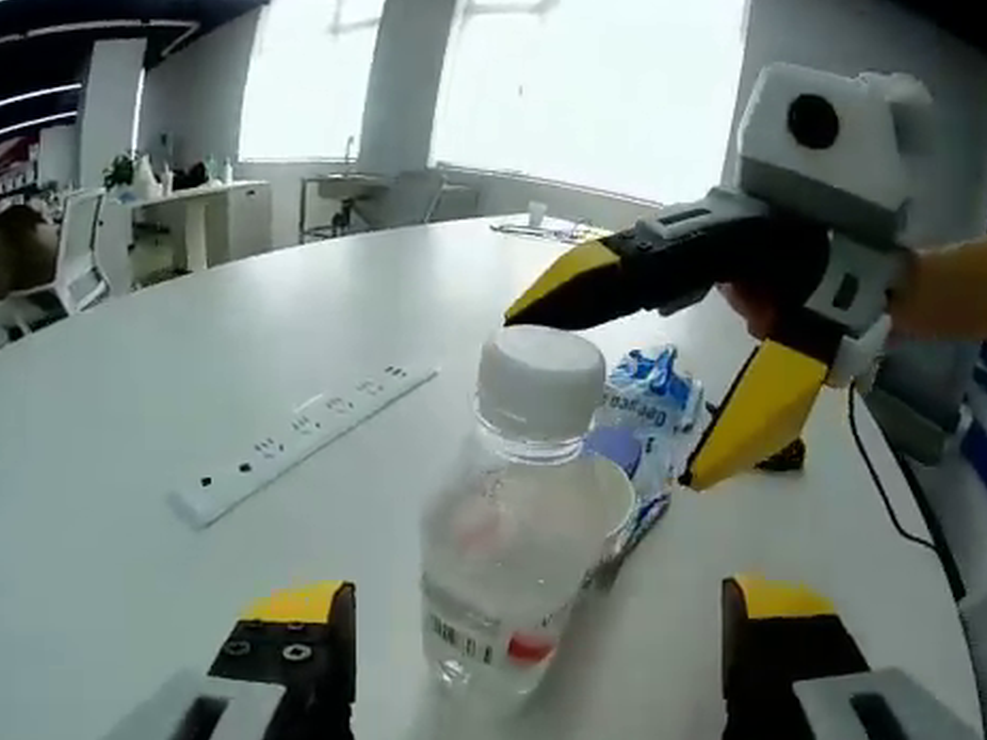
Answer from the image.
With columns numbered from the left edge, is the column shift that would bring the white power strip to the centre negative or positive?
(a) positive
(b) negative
a
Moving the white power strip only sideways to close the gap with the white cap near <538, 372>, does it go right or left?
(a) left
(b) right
b
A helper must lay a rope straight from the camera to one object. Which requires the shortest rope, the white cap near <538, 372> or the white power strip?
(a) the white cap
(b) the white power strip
a
